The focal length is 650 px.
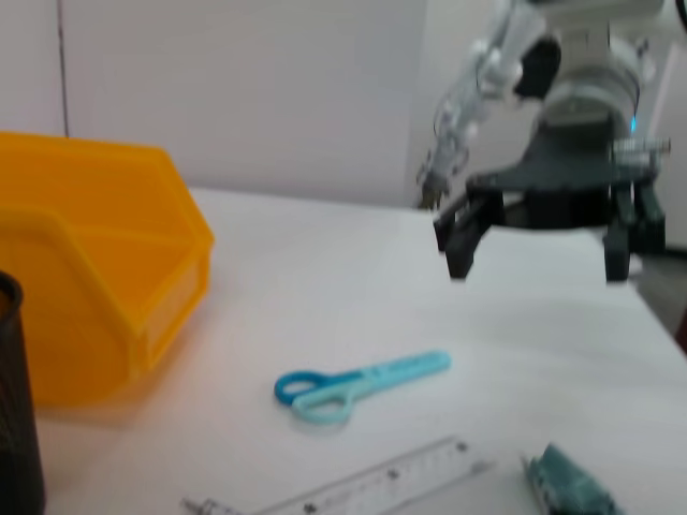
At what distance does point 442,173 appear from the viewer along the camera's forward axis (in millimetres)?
1945

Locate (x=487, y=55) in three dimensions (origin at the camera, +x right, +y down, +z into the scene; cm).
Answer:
(43.3, -58.6, 187.6)

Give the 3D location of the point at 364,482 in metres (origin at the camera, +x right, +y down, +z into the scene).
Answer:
(0.014, 0.108, 0.320)

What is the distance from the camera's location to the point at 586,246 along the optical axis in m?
0.67

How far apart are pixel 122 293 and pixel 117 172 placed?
0.273ft

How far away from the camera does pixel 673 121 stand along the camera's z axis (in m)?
2.68

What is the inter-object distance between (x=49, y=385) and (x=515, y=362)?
0.29 m

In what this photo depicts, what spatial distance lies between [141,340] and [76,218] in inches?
5.89

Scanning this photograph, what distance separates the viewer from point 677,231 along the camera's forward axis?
9.408 ft

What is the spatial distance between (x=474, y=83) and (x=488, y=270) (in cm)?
136.7

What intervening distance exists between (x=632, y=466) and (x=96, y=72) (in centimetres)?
67.1

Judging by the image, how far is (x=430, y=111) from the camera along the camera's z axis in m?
2.57

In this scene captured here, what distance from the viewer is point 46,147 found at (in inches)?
16.78

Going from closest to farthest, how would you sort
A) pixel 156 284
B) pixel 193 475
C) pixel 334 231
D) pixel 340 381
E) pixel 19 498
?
1. pixel 19 498
2. pixel 193 475
3. pixel 340 381
4. pixel 156 284
5. pixel 334 231

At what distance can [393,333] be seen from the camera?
0.47 meters

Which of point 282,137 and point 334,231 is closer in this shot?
point 334,231

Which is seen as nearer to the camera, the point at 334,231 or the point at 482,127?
the point at 334,231

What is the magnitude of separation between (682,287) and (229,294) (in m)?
2.59

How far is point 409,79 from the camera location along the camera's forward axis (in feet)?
2.42

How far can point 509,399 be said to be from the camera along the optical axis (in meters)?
0.40

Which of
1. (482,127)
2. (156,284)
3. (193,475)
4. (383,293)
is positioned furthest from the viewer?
(482,127)

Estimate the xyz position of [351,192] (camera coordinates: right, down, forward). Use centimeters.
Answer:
(1.9, -8.2, 78.7)

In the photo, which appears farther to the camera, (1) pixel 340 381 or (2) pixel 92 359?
(1) pixel 340 381
